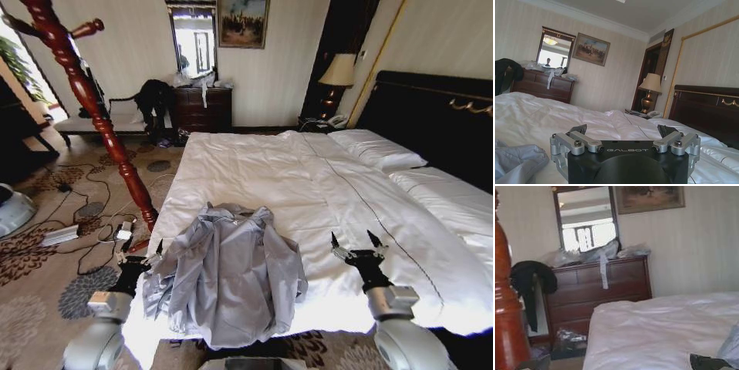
What is the Euclidean distance between the surface at (665, 263) and the surface at (525, 276)? [meters]

It comes to 1.73 meters.

Answer this for the image: the surface at (525, 276) closer to the camera than the surface at (677, 303)? Answer yes or no.

No.

How far does the camera sit from the surface at (602, 295)? [meters]

Somewhere near 3.30 meters.

nearer the camera? the surface at (563, 324) or the surface at (672, 361)

It looks like the surface at (672, 361) is nearer.

